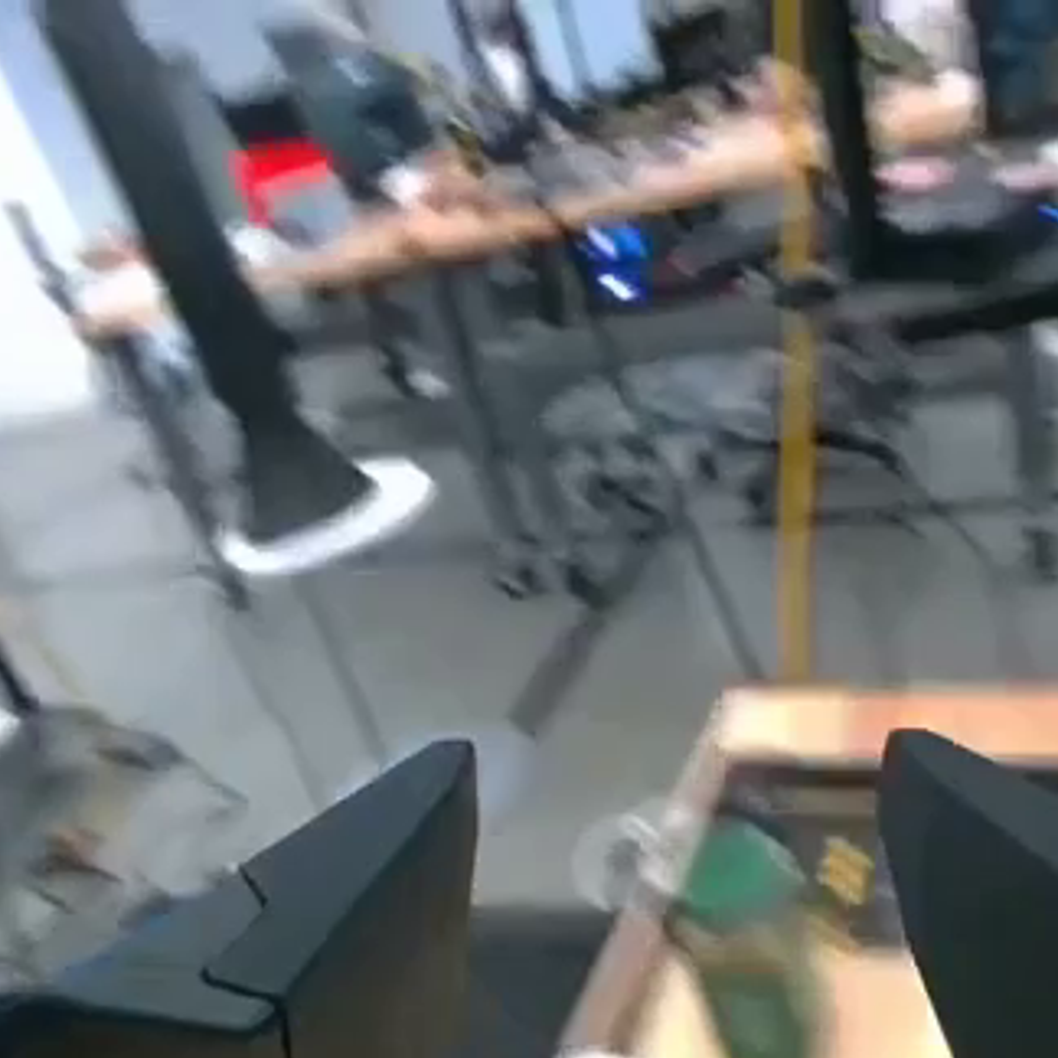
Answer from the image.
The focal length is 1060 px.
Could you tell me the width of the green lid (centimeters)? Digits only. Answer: 3.7
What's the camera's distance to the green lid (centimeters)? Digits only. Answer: 39.9
